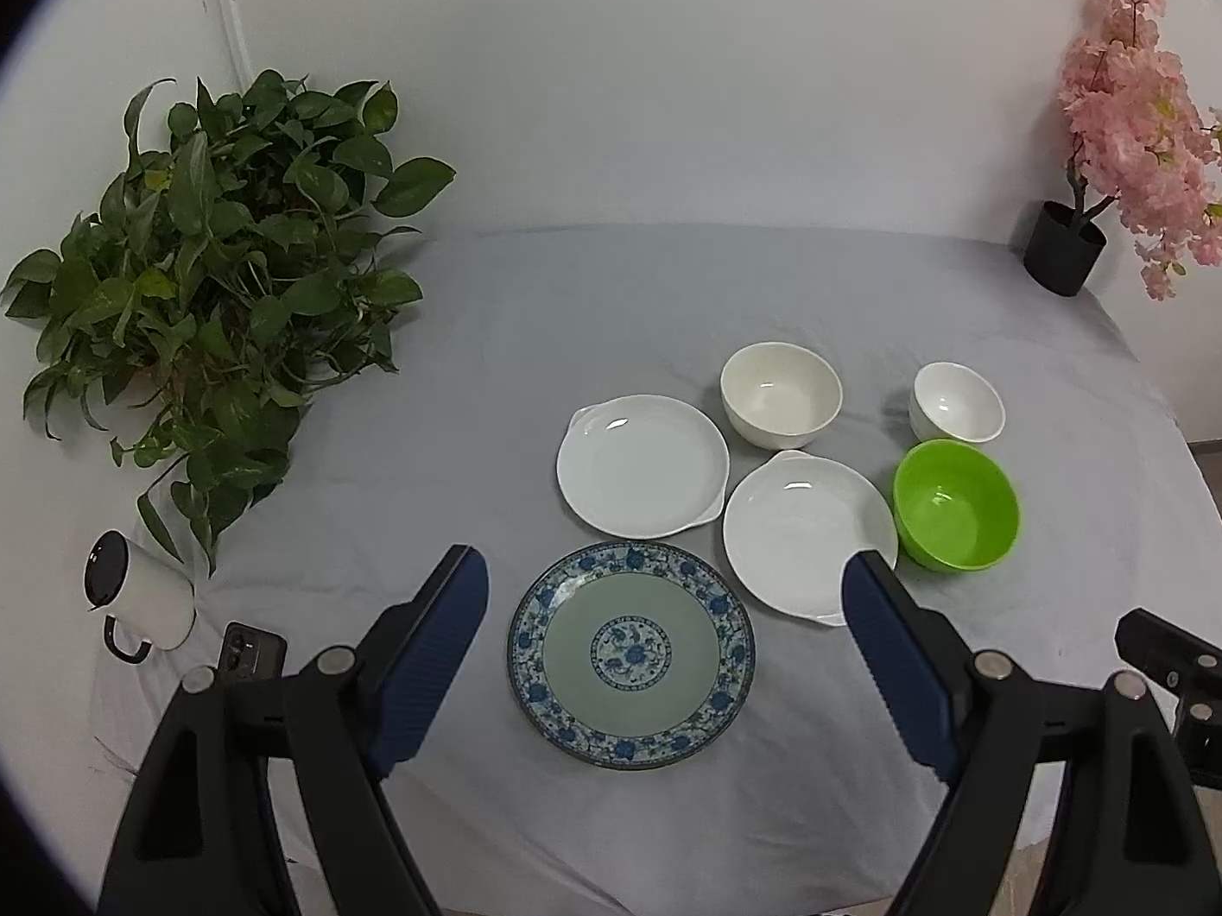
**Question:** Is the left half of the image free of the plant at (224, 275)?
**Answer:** No

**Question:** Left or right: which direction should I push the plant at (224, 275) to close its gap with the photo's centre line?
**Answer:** Right

